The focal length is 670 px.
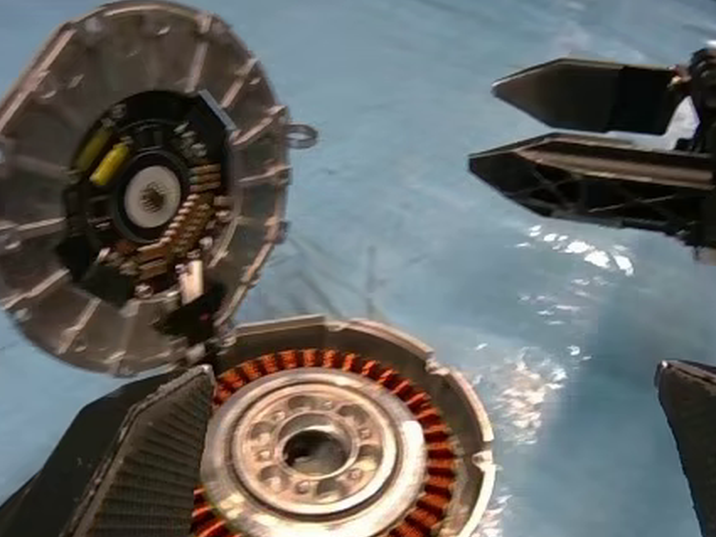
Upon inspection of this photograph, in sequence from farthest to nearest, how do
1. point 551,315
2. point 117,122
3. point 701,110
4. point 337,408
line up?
1. point 551,315
2. point 701,110
3. point 337,408
4. point 117,122

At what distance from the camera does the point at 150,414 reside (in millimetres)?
82

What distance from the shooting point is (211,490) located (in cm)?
16.5

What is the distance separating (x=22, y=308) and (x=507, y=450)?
0.155 meters

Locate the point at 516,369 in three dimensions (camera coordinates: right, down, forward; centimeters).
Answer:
(6.2, 4.0, 25.3)

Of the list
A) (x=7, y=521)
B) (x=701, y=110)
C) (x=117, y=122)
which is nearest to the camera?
(x=7, y=521)

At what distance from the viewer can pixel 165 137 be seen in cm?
17.2

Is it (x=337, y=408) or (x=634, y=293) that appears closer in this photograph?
(x=337, y=408)

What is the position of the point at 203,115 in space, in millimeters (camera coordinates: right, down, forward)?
(-40, -39, 177)

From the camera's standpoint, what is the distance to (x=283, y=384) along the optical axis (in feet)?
0.636

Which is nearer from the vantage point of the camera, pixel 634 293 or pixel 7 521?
pixel 7 521

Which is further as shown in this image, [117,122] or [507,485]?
[507,485]

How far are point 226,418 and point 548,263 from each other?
182 millimetres

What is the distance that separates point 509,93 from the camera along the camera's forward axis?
0.285 m

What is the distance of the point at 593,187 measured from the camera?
20.8 centimetres

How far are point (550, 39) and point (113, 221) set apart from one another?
46.8cm

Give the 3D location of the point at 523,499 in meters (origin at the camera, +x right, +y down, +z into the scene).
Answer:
(0.054, 0.075, 0.207)

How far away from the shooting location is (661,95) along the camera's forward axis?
0.845 ft

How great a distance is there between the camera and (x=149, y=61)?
6.23 inches

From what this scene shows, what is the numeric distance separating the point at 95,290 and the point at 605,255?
240 millimetres

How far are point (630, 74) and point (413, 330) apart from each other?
131 mm

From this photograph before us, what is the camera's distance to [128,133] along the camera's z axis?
163 mm

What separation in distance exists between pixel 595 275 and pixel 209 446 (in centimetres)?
20.3
